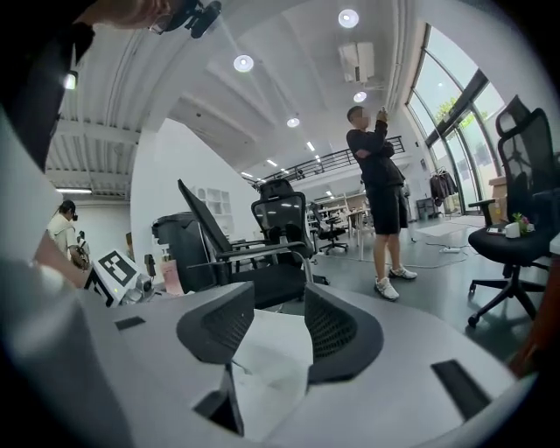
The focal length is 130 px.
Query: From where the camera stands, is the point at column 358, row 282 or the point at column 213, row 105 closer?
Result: point at column 358, row 282
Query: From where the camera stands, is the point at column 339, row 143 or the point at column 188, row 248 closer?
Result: point at column 188, row 248
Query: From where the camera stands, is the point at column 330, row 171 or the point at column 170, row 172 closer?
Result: point at column 170, row 172
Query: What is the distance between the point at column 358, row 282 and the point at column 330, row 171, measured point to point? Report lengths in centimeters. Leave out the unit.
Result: 518
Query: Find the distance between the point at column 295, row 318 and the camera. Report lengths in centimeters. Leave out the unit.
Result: 29
